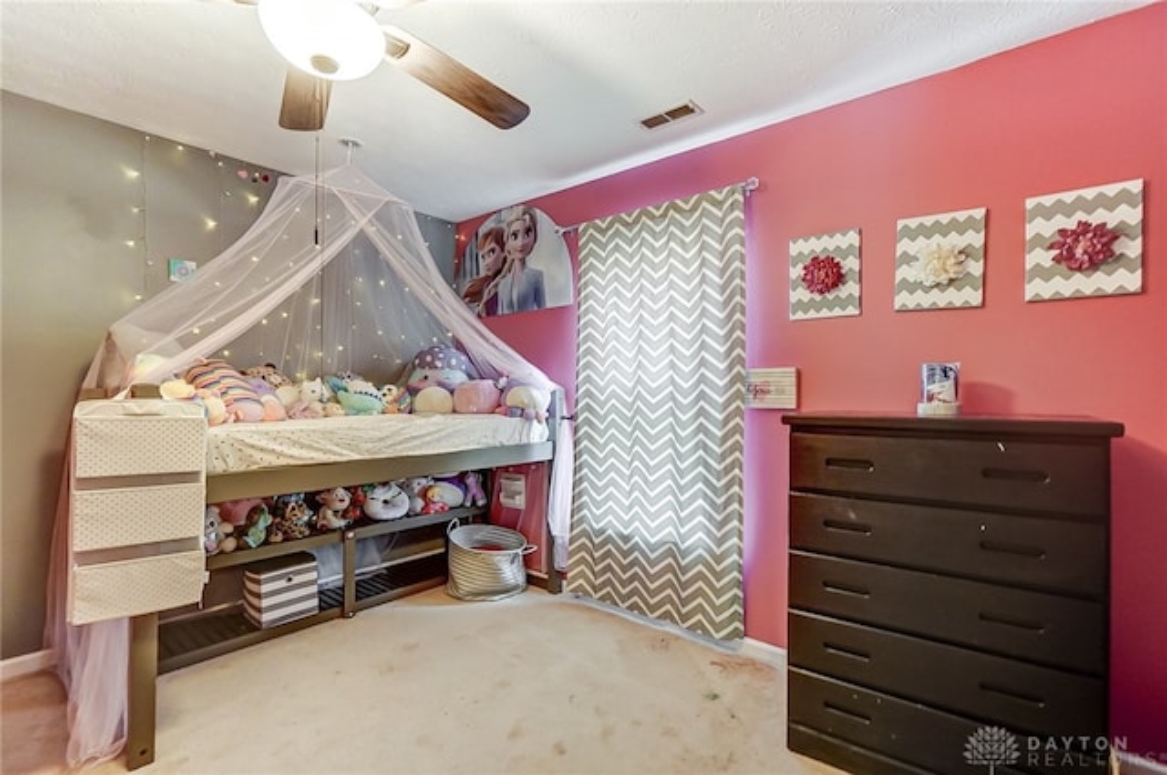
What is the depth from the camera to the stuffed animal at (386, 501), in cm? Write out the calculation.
Edge pixels: (362, 504), (410, 504)
Actual size across the view: about 27.8 cm
Size in pixels = 410 - 362 = 48 px
Focal length: about 530 px
Depth = focal length * actual size / size in pixels = 530 * 27.8 / 48 = 307.0 cm
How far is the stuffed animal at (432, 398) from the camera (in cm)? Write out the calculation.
Edge pixels: (411, 400), (453, 400)
Actual size across the view: about 25.0 cm
Size in pixels = 453 - 411 = 42 px
Depth = focal length * actual size / size in pixels = 530 * 25.0 / 42 = 315.5 cm
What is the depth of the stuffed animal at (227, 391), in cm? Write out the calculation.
Edge pixels: (194, 363), (262, 419)
Actual size across the view: about 40.2 cm
Size in pixels = sqrt((262 - 194)^2 + (419 - 363)^2) = 88 px
Depth = focal length * actual size / size in pixels = 530 * 40.2 / 88 = 242.1 cm
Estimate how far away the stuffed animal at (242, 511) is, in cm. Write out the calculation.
Edge pixels: (217, 507), (263, 501)
Actual size across the view: about 22.7 cm
Size in pixels = sqrt((263 - 217)^2 + (507 - 501)^2) = 46 px
Depth = focal length * actual size / size in pixels = 530 * 22.7 / 46 = 261.5 cm
